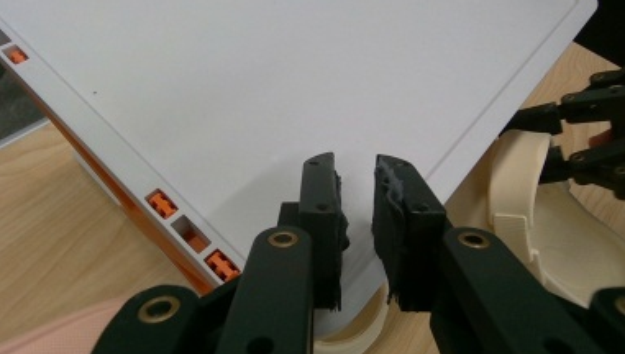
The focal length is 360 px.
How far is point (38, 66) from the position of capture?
12.6 centimetres

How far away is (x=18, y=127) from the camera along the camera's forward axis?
1081mm

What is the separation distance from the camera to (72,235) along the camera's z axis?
269 millimetres

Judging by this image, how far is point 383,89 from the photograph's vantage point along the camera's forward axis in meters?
0.139

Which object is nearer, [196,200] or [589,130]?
[196,200]

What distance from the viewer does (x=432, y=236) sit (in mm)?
76

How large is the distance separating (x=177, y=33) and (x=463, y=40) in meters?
0.123

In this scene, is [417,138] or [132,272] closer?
[417,138]

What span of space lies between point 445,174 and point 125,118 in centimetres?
10.9

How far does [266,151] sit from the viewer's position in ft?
0.364

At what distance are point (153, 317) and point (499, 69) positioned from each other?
0.157 meters

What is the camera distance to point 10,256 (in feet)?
0.845

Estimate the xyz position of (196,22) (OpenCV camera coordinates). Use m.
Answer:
(-0.047, -0.063, 0.146)

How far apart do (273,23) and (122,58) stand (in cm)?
6.0

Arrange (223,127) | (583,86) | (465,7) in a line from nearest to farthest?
(223,127) < (465,7) < (583,86)

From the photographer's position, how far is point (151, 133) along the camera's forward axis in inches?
4.63

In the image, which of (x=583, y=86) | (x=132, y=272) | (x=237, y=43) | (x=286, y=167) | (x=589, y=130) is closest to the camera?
(x=286, y=167)

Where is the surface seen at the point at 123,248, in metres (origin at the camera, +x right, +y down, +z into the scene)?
(-0.141, 0.053, 0.268)

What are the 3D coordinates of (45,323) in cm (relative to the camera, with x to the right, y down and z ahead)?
(-17.7, 9.7, 23.7)

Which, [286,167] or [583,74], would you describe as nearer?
[286,167]

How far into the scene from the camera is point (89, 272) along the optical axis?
0.256m

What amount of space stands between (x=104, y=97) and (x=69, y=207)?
0.203 m

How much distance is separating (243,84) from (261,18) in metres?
0.038
